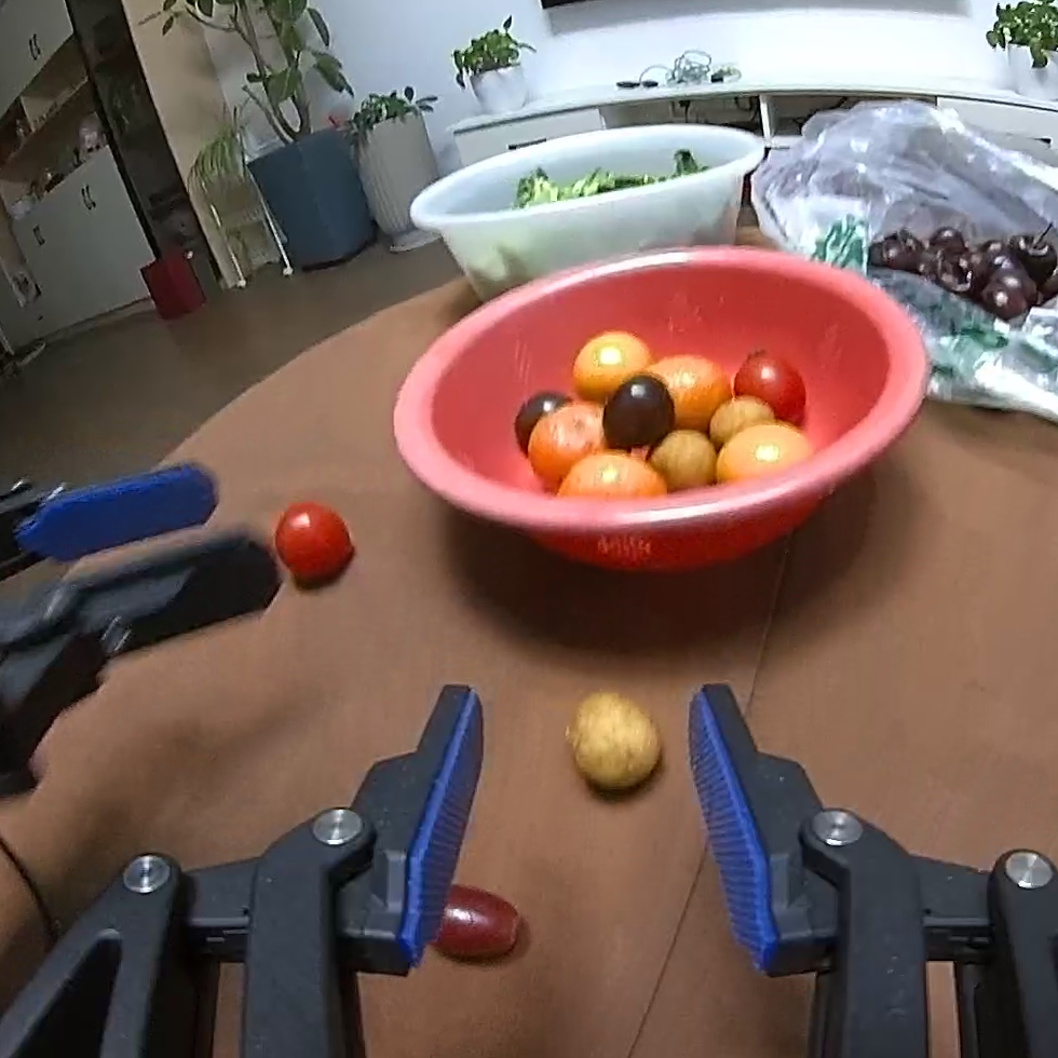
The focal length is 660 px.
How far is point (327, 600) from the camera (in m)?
0.26
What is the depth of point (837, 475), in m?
0.16
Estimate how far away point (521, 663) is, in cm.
21.6
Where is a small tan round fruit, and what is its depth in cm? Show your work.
Location: (613, 738)
Edges: (578, 708), (647, 777)
Span in the image = √((647 − 578)² + (777 − 708)²) = 98 px
Actual span ≈ 2.6 cm
Distance from the camera = focal length × actual span ÷ span in the image = 660 × 2.6 ÷ 98 = 17.5 cm
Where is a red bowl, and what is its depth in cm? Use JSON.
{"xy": [721, 304], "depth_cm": 29.7}
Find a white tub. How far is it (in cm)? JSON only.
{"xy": [500, 246], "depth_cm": 34.3}
